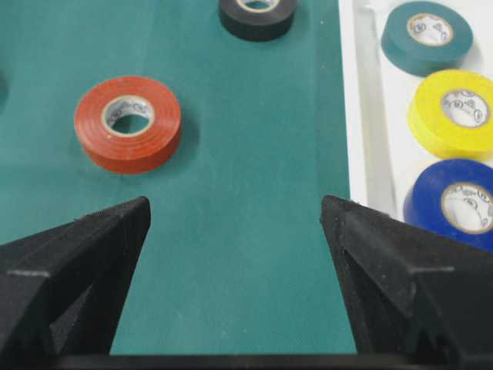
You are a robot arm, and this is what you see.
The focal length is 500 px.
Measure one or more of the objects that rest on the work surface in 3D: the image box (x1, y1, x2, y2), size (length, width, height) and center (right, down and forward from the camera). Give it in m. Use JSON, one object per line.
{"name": "red tape roll", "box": [75, 76, 181, 174], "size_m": [0.072, 0.070, 0.018], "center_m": [-0.082, -0.042, 0.353]}

